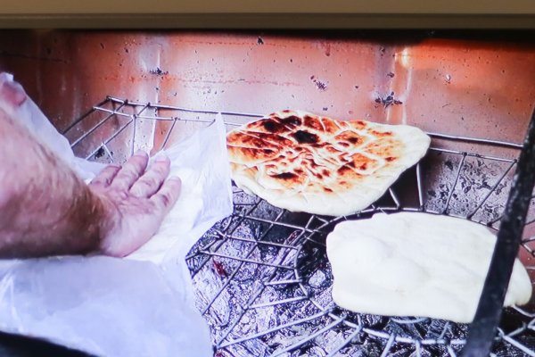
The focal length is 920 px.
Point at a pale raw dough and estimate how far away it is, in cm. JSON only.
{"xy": [416, 266], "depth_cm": 119.7}
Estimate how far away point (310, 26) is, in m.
1.359
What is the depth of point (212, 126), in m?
1.357
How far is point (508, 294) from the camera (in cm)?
116.4
